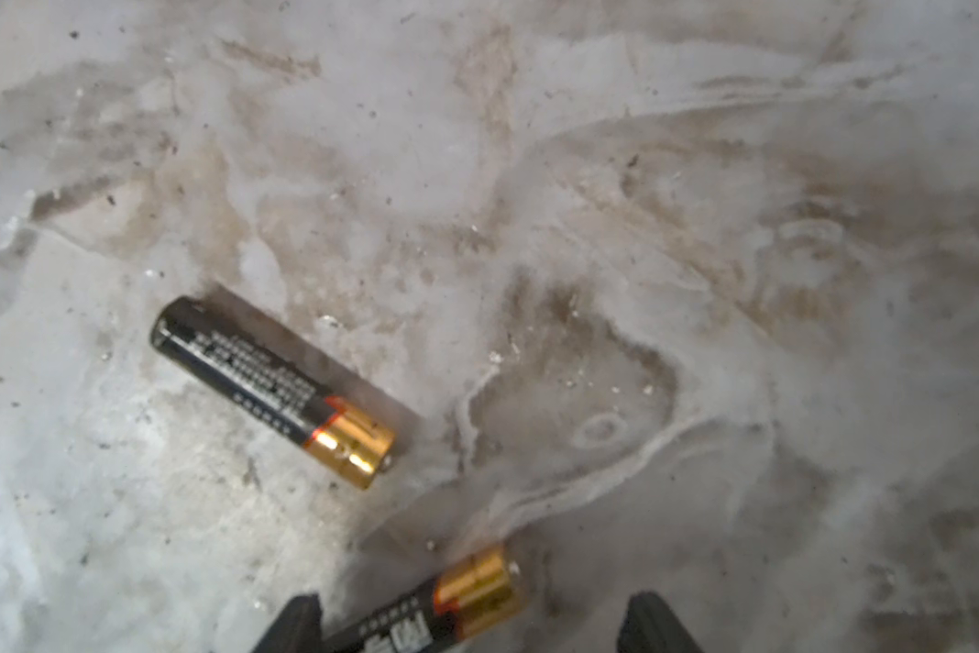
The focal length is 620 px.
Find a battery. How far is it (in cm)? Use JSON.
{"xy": [198, 336], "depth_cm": 10.1}
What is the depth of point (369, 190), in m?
0.11
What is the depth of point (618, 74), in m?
0.11
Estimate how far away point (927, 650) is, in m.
0.10
